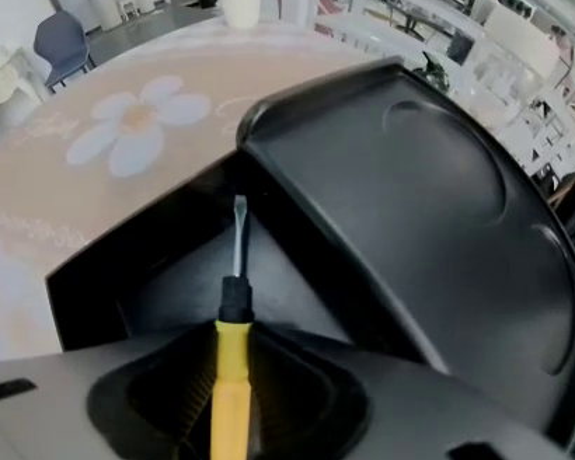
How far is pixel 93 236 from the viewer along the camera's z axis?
0.131 m

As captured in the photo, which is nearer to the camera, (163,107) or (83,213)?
(83,213)

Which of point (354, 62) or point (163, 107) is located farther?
point (354, 62)

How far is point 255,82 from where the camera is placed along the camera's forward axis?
0.224 m

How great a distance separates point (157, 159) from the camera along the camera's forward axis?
0.544ft

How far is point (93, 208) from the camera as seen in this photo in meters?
0.140

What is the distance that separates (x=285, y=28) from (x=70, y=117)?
0.408 metres

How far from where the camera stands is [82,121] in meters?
0.179

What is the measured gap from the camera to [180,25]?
2038mm

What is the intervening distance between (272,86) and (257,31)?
214 millimetres

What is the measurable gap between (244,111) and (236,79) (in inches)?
2.90

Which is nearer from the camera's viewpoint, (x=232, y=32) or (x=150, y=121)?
(x=150, y=121)

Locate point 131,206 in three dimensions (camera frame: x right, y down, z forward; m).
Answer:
(-0.129, -0.019, 0.145)

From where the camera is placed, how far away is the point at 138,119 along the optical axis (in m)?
0.184

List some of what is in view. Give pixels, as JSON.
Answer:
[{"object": "screwdriver", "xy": [229, 398]}]

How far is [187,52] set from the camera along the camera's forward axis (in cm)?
25.5

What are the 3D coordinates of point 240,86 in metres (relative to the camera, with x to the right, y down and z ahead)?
(-0.049, -0.172, 0.218)

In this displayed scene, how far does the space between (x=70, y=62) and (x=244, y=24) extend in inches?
71.27
